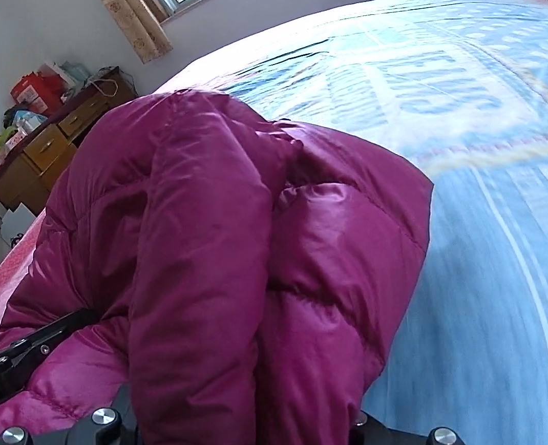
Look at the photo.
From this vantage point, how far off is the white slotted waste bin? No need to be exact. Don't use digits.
White slotted waste bin not found.
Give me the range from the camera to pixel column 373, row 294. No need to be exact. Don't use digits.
Eight centimetres.
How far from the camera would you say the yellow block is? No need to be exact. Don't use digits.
Not visible.
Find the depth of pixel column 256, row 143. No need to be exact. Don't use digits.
Nine centimetres.
